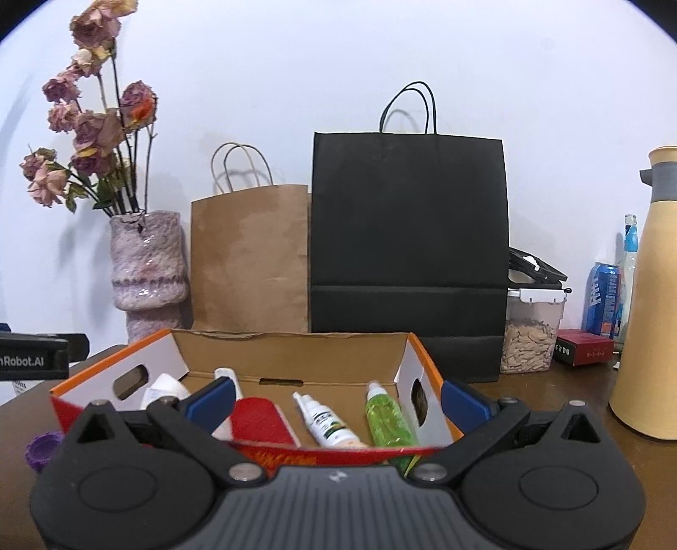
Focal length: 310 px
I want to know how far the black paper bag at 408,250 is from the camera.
14.9 inches.
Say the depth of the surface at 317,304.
15.6 inches.
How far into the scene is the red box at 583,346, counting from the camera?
15.2 inches.
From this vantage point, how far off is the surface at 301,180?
18.9 inches.
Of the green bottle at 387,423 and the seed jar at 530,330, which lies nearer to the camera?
The green bottle.
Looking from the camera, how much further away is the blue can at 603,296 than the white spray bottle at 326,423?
6.6 inches.
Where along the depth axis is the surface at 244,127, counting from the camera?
18.3 inches.
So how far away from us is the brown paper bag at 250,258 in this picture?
17.2 inches.
